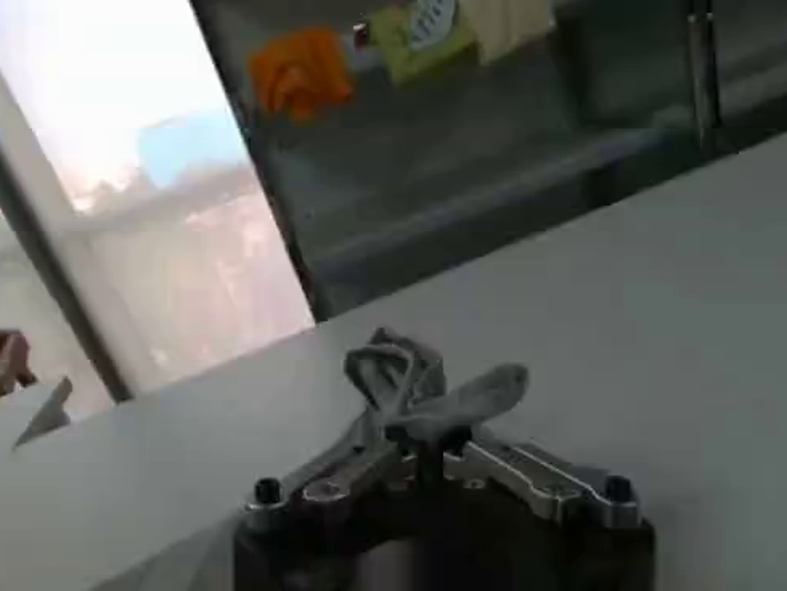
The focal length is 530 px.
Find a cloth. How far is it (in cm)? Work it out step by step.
Location: (297, 68)
Opposite edges: (255, 89), (343, 64)
Span in pixels = sqrt((343 - 255)**2 + (89 - 64)**2) = 91 px
True span ~ 17.9 cm
Distance from the camera = focal length * true span / span in pixels = 530 * 17.9 / 91 = 104.3 cm
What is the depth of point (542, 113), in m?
1.563
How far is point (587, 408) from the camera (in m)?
0.336
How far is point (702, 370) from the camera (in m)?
0.332
